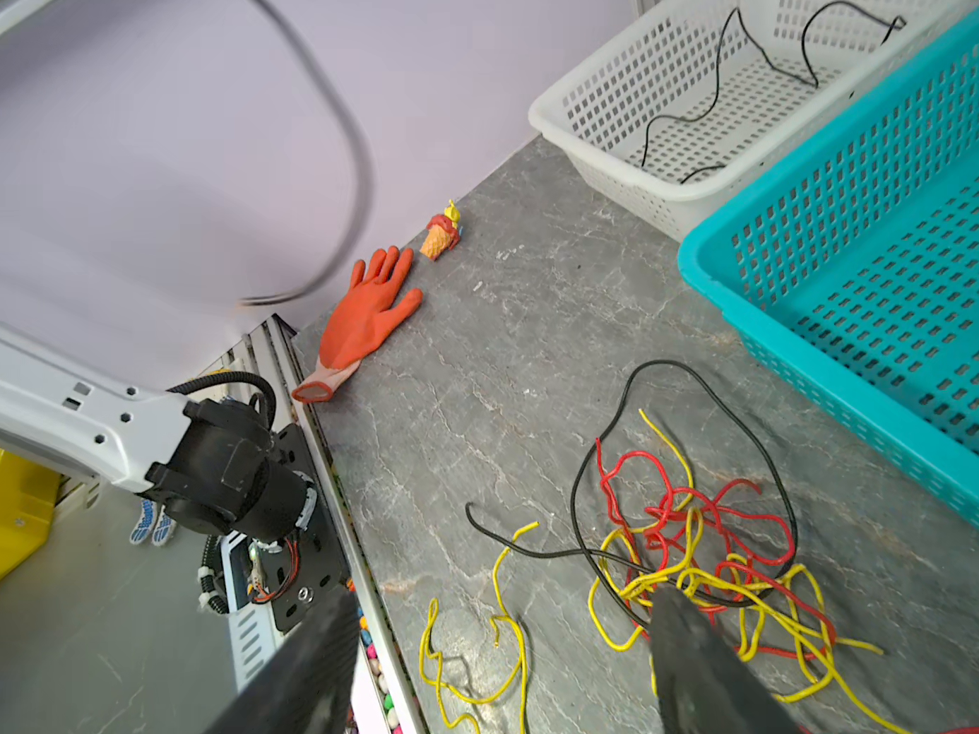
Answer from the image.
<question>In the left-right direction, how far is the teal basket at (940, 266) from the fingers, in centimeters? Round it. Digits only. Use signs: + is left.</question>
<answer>-33</answer>
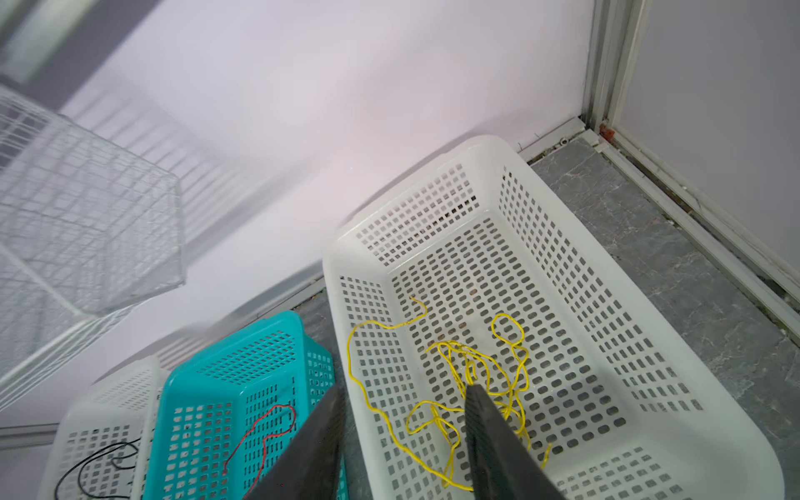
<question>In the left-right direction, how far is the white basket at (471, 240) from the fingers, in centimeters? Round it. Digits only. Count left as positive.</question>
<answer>-10</answer>
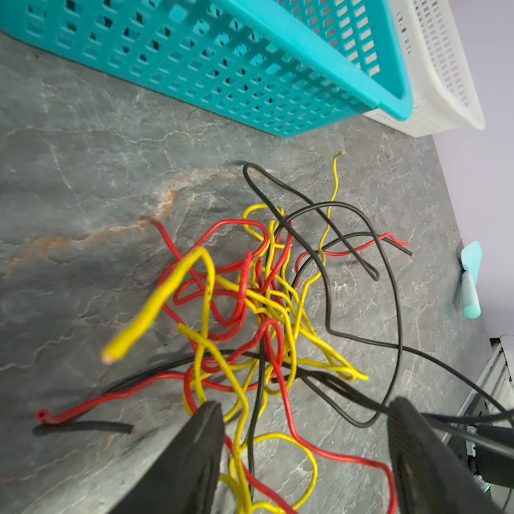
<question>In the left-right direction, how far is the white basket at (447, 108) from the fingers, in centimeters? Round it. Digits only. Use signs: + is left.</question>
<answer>-18</answer>
